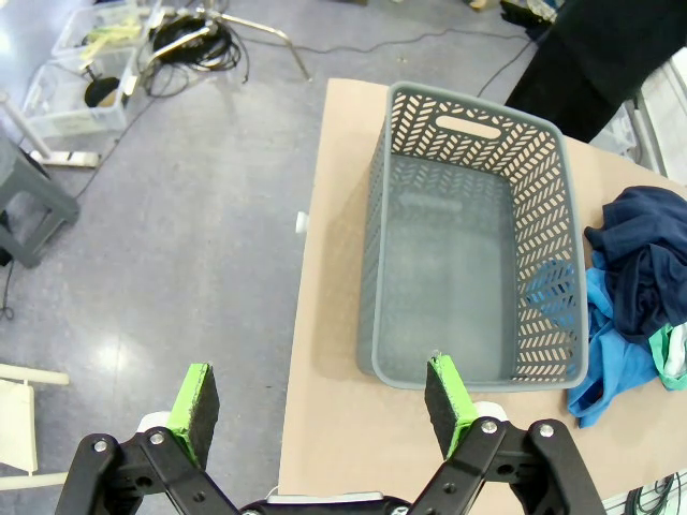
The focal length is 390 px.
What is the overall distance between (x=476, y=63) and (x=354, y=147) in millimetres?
1734

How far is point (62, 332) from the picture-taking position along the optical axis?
1.12 m

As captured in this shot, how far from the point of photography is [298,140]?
1477 mm

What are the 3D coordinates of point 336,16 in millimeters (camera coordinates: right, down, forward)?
(-36, -1252, 1735)

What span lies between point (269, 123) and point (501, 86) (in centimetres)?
123.4

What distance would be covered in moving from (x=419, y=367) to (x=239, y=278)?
96.9 cm

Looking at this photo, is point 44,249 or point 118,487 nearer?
point 118,487

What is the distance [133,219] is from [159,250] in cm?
17.0

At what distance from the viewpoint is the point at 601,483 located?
0.41m

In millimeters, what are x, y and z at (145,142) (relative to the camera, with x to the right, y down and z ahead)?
(-798, -474, 1380)

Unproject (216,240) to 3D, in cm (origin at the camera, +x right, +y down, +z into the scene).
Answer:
(-44.3, -6.6, 130.8)

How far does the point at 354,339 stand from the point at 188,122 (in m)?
1.36

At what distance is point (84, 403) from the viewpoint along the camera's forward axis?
106.0 centimetres

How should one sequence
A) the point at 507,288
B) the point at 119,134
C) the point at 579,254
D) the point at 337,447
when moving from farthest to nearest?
the point at 119,134 > the point at 507,288 > the point at 337,447 > the point at 579,254

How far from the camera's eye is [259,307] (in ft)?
4.15

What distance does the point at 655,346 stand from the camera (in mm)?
397

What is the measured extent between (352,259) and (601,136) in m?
2.01

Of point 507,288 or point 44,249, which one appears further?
point 44,249

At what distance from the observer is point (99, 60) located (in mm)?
1345

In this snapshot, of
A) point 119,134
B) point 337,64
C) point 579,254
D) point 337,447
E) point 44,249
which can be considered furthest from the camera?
point 337,64

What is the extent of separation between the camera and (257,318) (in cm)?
125.2

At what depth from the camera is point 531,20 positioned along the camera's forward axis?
200.5 centimetres

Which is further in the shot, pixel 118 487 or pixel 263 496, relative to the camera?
pixel 263 496
